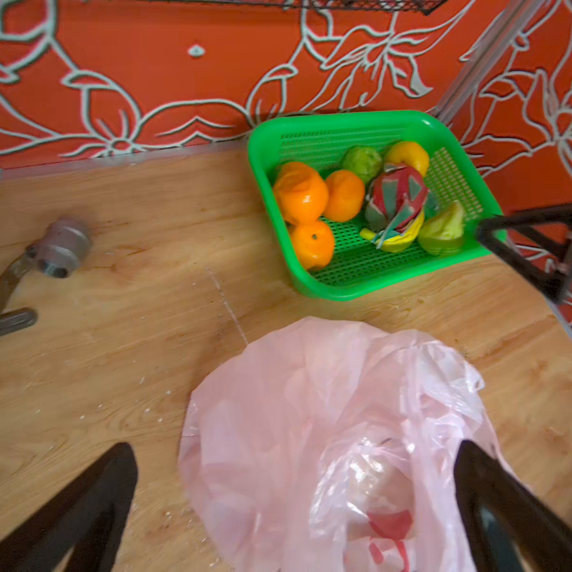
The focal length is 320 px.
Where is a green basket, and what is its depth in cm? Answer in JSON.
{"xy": [312, 139], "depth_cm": 50.1}
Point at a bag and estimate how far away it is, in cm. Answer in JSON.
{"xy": [334, 515], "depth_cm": 18.0}
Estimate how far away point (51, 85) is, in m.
0.385
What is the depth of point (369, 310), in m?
0.491
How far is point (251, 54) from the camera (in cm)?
45.8
